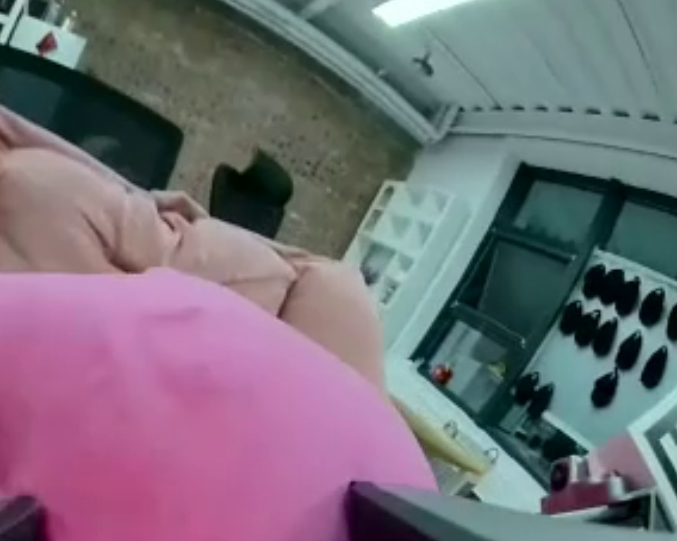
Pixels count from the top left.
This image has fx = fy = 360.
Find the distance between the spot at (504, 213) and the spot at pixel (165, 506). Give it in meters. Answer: 3.7
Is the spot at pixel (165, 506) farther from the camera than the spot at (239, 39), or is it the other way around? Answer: spot at (239, 39)
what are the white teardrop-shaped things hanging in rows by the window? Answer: the things hanging in rows by the window are black, not white.
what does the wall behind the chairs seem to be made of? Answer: it looks like it's made of brick.
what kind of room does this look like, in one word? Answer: office
